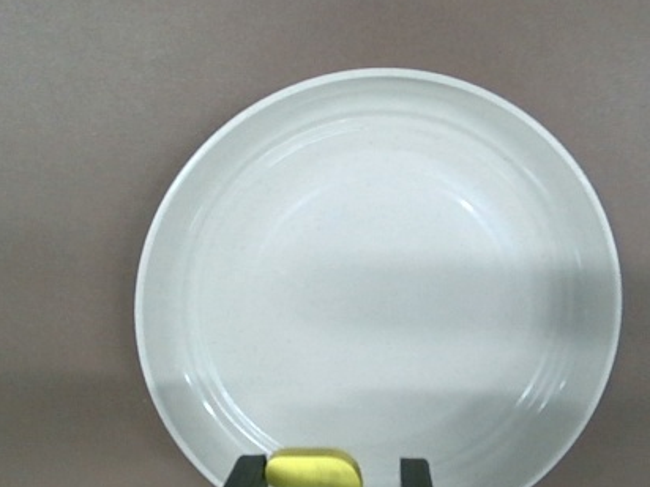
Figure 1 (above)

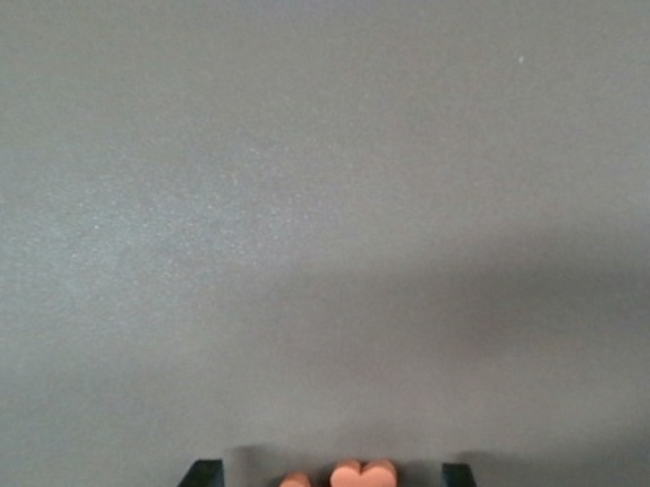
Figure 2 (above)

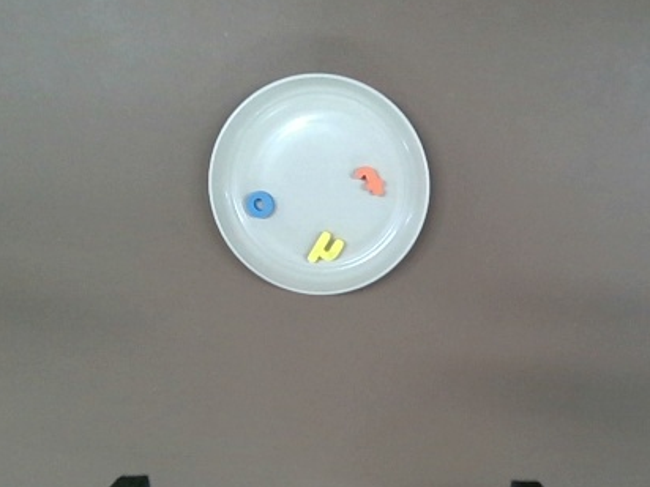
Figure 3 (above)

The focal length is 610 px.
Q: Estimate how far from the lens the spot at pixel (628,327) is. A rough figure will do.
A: Approximately 23 inches.
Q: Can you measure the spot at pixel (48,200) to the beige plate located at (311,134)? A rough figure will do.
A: Approximately 10 inches.
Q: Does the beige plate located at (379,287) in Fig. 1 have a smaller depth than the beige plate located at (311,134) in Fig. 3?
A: Yes.
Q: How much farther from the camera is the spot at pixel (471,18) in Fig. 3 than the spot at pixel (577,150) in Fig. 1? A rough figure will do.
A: 11 inches.
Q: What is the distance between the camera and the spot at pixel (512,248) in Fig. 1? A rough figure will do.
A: Approximately 10 inches.
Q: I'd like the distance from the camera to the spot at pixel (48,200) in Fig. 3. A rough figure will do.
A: Approximately 24 inches.
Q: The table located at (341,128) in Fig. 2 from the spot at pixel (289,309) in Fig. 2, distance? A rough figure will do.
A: Approximately 2 inches.
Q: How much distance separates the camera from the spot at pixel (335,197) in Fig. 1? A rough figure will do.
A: Approximately 10 inches.
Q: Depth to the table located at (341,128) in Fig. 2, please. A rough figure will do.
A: Approximately 7 inches.
